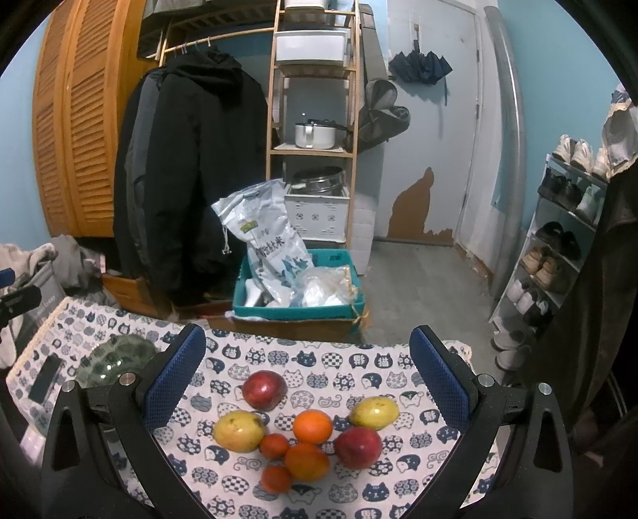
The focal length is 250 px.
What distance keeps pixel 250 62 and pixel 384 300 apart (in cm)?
131.6

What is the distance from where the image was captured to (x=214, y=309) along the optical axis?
2.954 ft

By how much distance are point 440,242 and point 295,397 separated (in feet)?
5.69

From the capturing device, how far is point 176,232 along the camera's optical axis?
0.64 m

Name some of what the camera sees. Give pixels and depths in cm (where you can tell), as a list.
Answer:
- shoe rack [558,248]
- red apple [264,389]: 34.0 cm
- wooden shelf [312,153]: 75.8 cm
- yellow mango [238,430]: 27.5 cm
- dark phone [45,379]
- teal crate [299,312]: 61.3 cm

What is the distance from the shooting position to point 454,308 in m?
1.12

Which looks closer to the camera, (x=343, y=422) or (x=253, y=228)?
(x=343, y=422)

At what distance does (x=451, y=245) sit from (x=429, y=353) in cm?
196.8

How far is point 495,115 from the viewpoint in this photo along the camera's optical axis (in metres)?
1.06

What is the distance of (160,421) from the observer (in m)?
0.06

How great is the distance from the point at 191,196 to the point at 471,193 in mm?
1763

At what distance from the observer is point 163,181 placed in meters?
0.56

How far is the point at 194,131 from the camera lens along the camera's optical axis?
57.8 centimetres

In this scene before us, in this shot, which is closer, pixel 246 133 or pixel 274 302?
pixel 274 302

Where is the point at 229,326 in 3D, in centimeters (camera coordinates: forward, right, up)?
(82.1, -28.1, -24.1)

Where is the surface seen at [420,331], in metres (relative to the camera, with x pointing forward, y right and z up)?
(0.099, 0.050, -0.033)

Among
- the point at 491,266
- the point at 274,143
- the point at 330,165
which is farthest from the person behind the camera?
the point at 491,266

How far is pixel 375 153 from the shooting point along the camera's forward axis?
101.1 cm
